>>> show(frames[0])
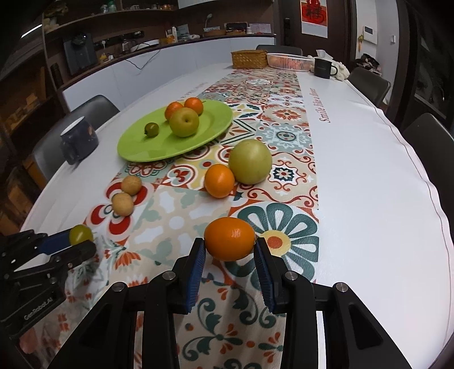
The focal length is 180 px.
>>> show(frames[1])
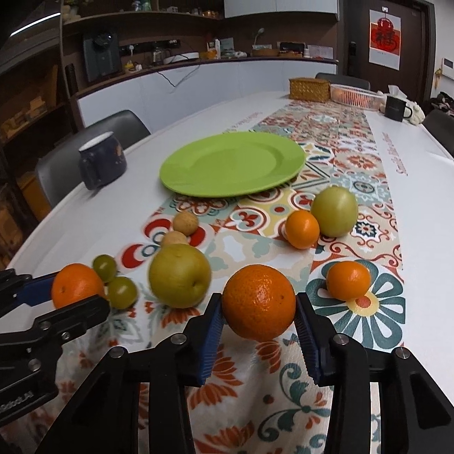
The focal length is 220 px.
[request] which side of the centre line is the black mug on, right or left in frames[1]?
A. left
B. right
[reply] B
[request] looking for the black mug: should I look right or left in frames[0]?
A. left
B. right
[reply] B
